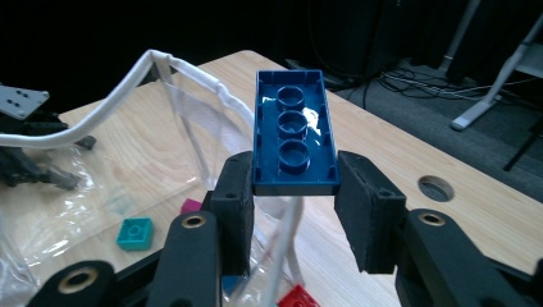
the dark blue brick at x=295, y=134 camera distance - 11.3 cm
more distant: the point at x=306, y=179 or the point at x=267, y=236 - the point at x=267, y=236
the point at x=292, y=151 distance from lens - 11.3 cm
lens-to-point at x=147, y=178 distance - 40.9 cm
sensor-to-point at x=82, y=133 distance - 18.7 cm
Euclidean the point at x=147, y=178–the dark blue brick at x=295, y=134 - 35.4 cm
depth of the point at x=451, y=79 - 187.3 cm
